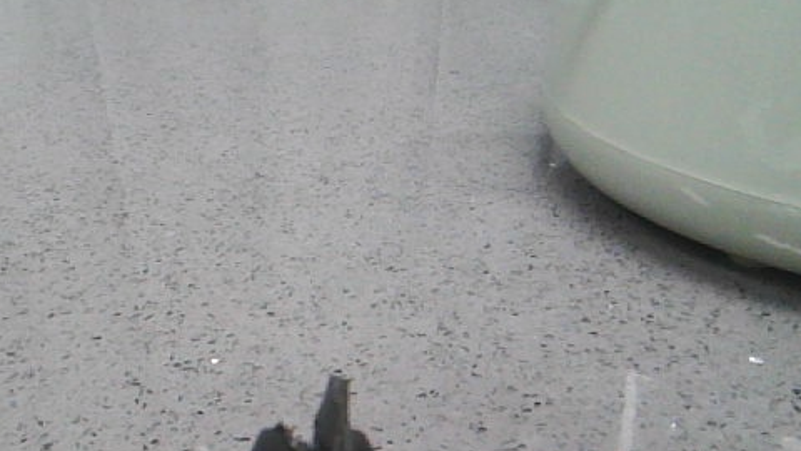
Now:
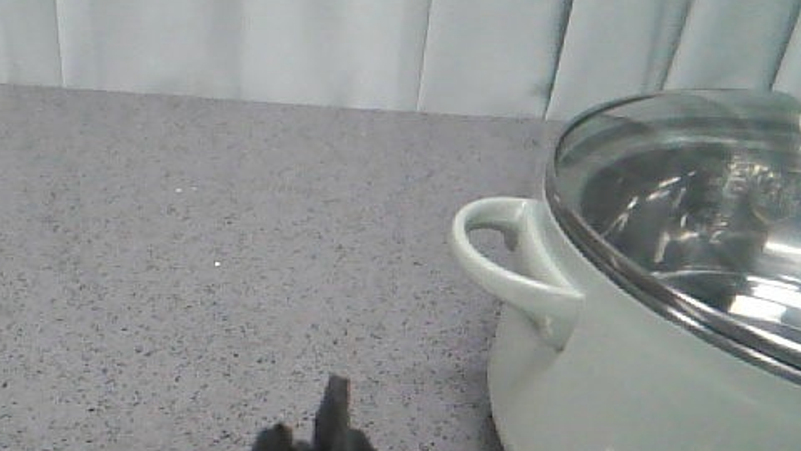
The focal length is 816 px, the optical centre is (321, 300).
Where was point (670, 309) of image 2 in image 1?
out of view
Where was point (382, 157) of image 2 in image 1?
[412, 13]
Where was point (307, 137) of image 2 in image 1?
[333, 4]
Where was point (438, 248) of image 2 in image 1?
[477, 62]
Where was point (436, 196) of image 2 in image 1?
[471, 33]
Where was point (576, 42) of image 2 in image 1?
out of view
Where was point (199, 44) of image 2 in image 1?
out of view
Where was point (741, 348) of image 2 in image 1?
out of view
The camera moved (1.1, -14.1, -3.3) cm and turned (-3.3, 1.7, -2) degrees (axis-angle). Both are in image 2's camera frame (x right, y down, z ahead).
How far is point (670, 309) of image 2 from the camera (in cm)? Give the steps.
Same point in image 1: out of view, so can't triangulate
Depth by eye ~ 25.5 cm
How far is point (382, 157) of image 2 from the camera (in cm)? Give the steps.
Same point in image 1: (412, 13)
Lens distortion: small
Corrected for the turn = (412, 13) rotated by (3.3, -1.7, 2) degrees = (400, -37)
Disparity in y = -37 - 157 = -194 px
Pixels from centre = -37 - 300 = -337 px
Depth = (focal length * move down - pixels from centre * move ahead) / disparity = (816 * (-14.1) - (-337) * (-3.3)) / (-194) = (-11505.6 - 1112.1) / (-194) = -12617.7 / (-194) = 65.0 cm
